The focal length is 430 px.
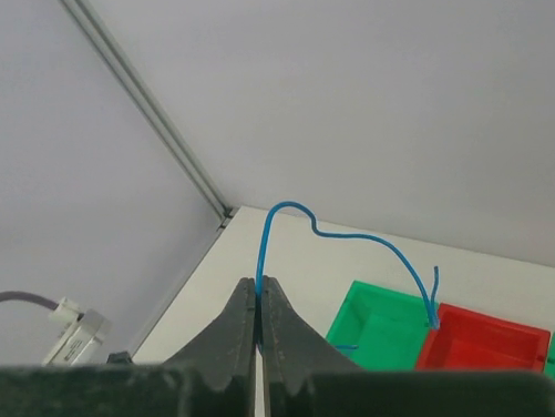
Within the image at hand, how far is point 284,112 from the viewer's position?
649mm

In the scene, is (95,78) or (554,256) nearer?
(554,256)

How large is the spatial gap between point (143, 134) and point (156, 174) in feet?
0.274

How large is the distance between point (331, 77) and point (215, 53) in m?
0.182

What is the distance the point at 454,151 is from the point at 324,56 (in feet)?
0.647

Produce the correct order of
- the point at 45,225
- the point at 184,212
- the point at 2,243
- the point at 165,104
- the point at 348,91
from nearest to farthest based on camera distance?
the point at 348,91
the point at 2,243
the point at 45,225
the point at 165,104
the point at 184,212

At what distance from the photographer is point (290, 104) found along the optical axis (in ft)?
2.064

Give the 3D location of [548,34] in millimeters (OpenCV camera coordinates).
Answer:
(236, -150, 391)

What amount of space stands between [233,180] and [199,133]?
12.5cm

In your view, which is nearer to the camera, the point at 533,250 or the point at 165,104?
the point at 533,250

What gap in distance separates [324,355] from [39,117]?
72.4 centimetres

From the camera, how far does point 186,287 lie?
0.854 metres

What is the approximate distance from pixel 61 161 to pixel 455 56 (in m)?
0.603

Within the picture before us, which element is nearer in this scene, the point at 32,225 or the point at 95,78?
the point at 32,225

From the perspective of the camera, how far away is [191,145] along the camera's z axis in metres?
0.871

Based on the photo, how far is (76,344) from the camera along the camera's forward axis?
0.321 m

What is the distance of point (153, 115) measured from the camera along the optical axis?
81.5 cm

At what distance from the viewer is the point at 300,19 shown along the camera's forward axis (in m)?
0.509

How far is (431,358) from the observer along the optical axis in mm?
517

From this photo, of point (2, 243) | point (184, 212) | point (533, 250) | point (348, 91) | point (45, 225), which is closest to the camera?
point (348, 91)

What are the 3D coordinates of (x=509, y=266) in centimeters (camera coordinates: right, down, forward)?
(33.2, 8.4, 62.4)

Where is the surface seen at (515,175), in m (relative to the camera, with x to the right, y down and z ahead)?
(0.282, -0.038, 0.521)

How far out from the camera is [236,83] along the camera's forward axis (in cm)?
65.3
